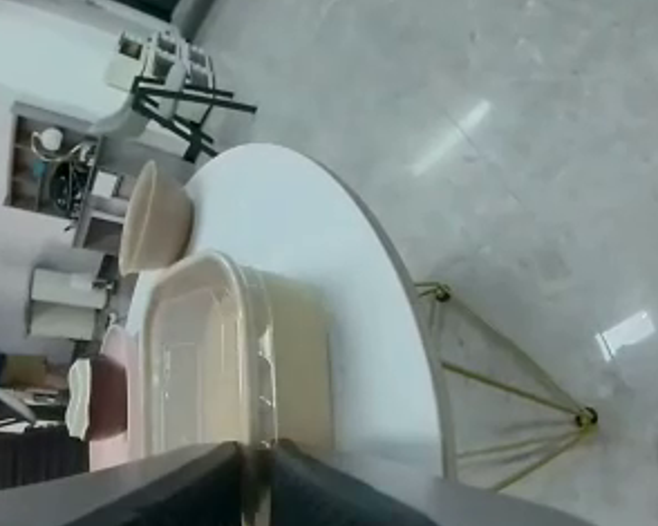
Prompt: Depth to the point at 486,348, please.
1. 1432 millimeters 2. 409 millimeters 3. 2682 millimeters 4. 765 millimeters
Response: 4

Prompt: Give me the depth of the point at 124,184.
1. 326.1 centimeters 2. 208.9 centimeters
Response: 2

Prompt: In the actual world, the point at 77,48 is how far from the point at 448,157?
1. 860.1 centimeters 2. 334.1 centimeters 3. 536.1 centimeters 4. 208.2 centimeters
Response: 2

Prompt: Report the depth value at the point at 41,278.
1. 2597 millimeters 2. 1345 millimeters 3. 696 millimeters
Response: 1

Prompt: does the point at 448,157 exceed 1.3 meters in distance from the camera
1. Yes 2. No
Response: 2

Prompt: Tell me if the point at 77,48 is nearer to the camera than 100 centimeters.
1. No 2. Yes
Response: 1

